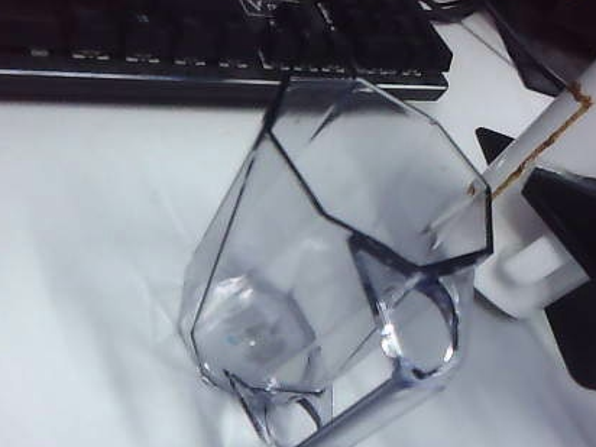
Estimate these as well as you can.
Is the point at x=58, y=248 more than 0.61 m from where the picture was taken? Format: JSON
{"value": false}
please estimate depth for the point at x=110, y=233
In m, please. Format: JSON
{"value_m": 0.264}
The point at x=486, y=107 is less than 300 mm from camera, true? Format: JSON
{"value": false}
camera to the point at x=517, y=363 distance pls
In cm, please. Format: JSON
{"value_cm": 32.8}
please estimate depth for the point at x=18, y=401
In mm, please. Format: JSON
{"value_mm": 205}
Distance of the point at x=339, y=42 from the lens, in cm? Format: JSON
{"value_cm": 36.9}
